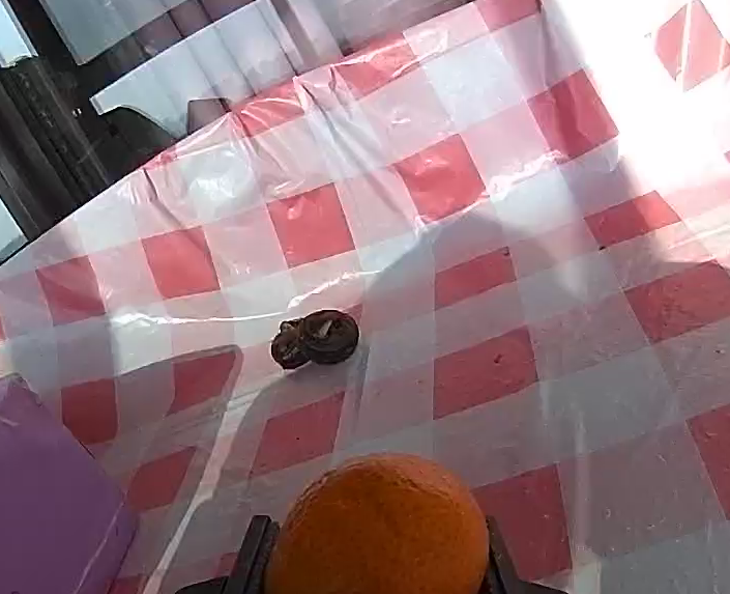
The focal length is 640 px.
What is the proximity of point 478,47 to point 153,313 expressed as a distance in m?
0.336

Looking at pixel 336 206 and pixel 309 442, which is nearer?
pixel 309 442

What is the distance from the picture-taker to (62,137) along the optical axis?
0.601 metres

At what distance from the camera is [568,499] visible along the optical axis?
0.749 ft

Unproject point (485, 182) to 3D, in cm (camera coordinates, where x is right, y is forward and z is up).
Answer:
(9.0, 47.5, 8.7)

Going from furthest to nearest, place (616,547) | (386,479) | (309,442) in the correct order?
(309,442) > (616,547) > (386,479)

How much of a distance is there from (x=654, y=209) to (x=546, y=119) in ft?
0.360

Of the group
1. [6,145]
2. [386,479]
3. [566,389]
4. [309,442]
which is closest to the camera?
[386,479]

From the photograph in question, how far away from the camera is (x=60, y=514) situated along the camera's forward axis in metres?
0.301

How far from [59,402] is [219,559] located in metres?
0.301

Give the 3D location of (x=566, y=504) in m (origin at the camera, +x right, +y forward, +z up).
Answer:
(0.078, 0.227, -0.078)

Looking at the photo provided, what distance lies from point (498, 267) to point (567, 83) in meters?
0.153

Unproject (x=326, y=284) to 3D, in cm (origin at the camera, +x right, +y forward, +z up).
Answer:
(-3.0, 50.8, 1.0)

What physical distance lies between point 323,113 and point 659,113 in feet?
0.811

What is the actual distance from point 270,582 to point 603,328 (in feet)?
0.849

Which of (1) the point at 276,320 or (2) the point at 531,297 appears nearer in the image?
(2) the point at 531,297

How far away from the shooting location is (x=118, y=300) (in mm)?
523

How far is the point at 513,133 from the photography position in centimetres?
45.9

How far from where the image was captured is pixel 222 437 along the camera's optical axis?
1.325ft

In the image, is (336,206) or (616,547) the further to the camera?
(336,206)

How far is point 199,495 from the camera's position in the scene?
0.358 meters

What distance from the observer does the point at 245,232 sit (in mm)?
500

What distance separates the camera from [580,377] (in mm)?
288
